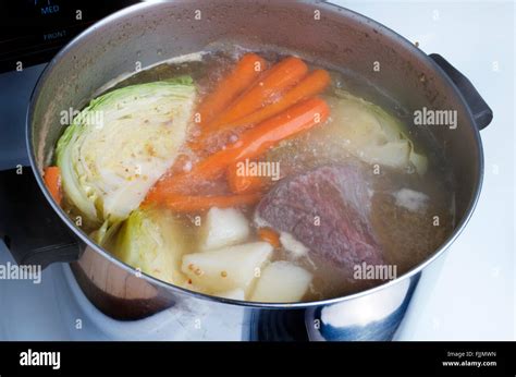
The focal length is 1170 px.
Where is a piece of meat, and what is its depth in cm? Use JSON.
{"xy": [327, 214], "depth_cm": 73.7}
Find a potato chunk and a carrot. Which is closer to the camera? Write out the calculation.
Potato chunk: at (226, 266), depth ≈ 70.7 cm
Carrot: at (248, 144), depth ≈ 78.2 cm
Compare the depths: 70.7 < 78.2
Closer: potato chunk
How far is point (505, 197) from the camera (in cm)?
86.3
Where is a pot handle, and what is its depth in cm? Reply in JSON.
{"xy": [466, 92], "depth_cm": 77.2}
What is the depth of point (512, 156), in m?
0.887
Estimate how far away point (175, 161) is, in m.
0.771
